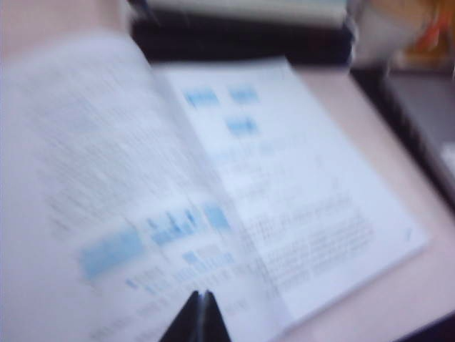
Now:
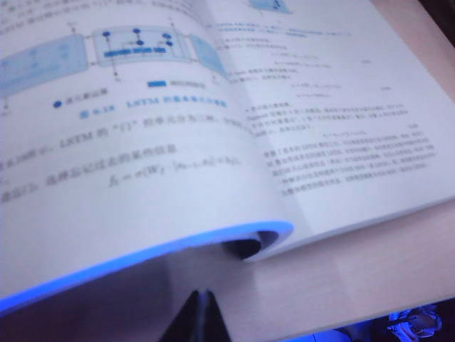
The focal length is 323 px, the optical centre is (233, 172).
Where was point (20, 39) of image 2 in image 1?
[94, 233]
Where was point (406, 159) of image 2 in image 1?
[354, 241]
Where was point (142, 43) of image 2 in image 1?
[173, 222]
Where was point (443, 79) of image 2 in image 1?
[378, 158]
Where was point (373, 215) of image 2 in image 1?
[334, 293]
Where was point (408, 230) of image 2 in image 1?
[359, 297]
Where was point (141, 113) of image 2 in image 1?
[183, 281]
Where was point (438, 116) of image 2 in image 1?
[374, 196]
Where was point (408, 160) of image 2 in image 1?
[355, 241]
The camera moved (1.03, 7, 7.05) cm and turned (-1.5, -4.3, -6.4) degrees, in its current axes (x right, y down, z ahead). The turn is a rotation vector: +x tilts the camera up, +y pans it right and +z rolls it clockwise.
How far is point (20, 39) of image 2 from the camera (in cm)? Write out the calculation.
In image 1: (94, 233)
Lens distortion: small
With the camera's turn undone = (94, 233) rotated by (1.5, 4.3, 6.4) degrees = (117, 209)
Disparity in y = 209 - 39 = 170 px
Pixels from centre = 209 - 172 = 37 px
Depth = (focal length * move down - pixels from centre * move ahead) / disparity = (323 * 7 - 37 * 7.05) / 170 = (2261 - 260.85) / 170 = 2000.15 / 170 = 11.8 cm
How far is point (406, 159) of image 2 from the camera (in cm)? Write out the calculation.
In image 1: (354, 241)
Lens distortion: small
With the camera's turn undone = (354, 241) rotated by (1.5, 4.3, 6.4) degrees = (373, 249)
Disparity in y = 249 - 159 = 90 px
Pixels from centre = 249 - 172 = 77 px
Depth = (focal length * move down - pixels from centre * move ahead) / disparity = (323 * 7 - 77 * 7.05) / 90 = (2261 - 542.85) / 90 = 1718.15 / 90 = 19.1 cm
